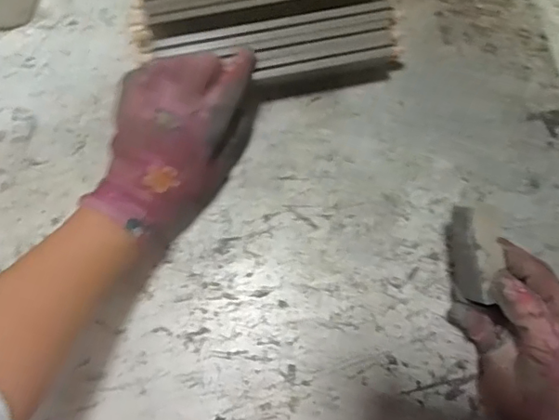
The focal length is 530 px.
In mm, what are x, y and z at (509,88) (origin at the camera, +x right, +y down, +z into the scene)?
(220, -116, 503)

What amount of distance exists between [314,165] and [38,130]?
0.26 metres

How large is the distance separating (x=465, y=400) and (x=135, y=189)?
317 millimetres

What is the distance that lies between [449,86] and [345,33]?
0.411ft

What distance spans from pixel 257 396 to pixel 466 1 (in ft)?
1.39

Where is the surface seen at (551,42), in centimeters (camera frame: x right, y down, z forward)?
(27.6, -17.1, 53.6)

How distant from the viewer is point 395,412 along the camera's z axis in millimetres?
437

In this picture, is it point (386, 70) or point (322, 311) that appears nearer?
point (322, 311)

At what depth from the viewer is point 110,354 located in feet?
1.48

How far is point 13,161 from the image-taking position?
49.3 cm

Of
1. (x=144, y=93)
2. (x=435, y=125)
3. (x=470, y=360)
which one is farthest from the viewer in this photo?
(x=435, y=125)

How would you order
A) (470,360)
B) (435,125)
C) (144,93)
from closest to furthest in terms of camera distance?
1. (144,93)
2. (470,360)
3. (435,125)

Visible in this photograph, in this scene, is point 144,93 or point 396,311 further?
point 396,311

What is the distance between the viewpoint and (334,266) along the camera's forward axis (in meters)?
0.46

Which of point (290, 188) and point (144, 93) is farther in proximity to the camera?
point (290, 188)

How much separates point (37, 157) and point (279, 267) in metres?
0.25

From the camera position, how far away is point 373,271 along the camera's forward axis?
0.46 metres

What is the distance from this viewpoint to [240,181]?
0.48 m

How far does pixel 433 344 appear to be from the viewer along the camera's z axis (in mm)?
448

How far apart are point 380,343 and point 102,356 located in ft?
0.78

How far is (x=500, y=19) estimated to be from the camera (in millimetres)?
518

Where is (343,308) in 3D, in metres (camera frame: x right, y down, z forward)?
(0.055, 0.085, 0.453)

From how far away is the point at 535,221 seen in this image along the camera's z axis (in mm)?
470
